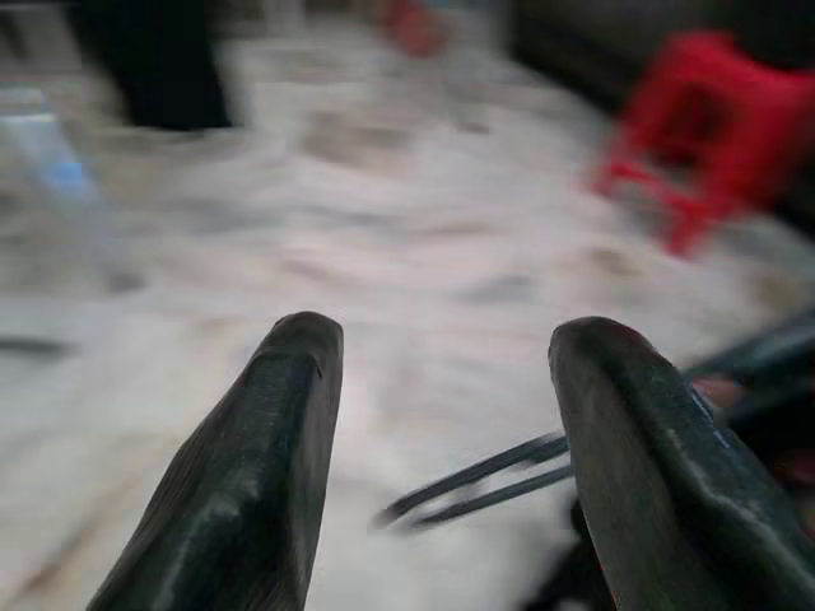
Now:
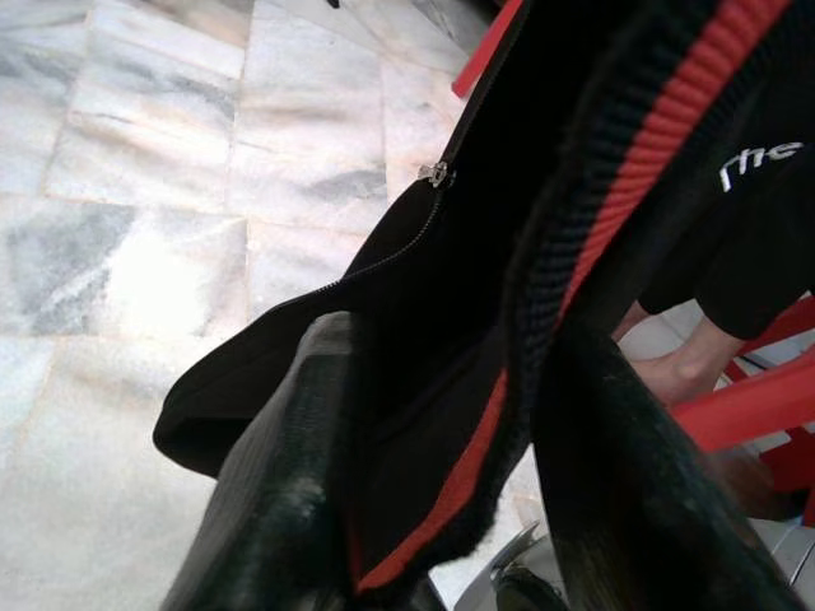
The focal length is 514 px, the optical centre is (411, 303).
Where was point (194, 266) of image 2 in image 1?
[373, 371]
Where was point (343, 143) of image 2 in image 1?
[490, 252]
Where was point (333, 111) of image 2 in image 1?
[479, 224]
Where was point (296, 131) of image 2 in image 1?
[449, 246]
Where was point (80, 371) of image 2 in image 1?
hidden
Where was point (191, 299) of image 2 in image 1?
[372, 400]
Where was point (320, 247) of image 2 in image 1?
[477, 349]
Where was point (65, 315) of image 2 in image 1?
hidden
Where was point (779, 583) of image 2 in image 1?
on the gripper
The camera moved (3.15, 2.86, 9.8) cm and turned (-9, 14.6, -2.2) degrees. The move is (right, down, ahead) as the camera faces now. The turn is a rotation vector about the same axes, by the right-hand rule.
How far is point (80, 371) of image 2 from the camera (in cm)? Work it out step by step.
Same point in image 1: hidden, so can't triangulate
Estimated depth ≈ 64.8 cm
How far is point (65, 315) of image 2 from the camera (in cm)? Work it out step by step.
Same point in image 1: hidden, so can't triangulate
Estimated depth ≈ 67.4 cm
